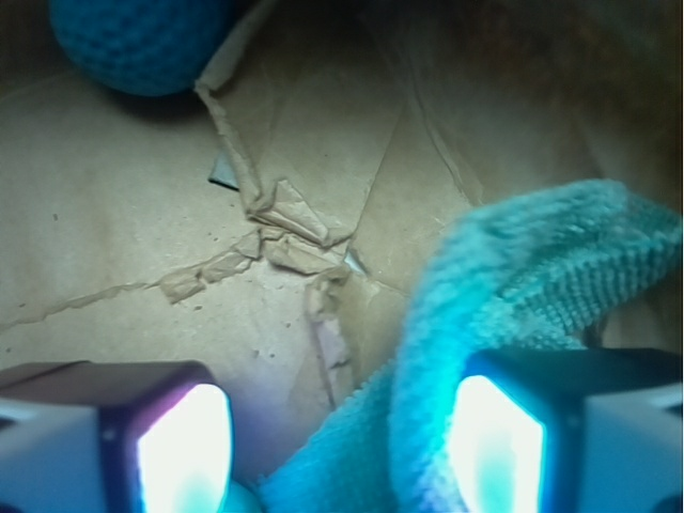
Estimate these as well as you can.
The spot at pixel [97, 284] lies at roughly 75 millimeters from the camera.
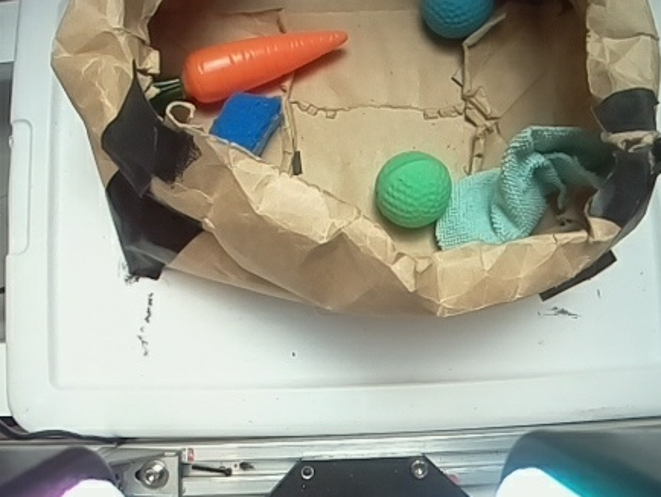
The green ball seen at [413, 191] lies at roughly 276 millimeters from the camera.
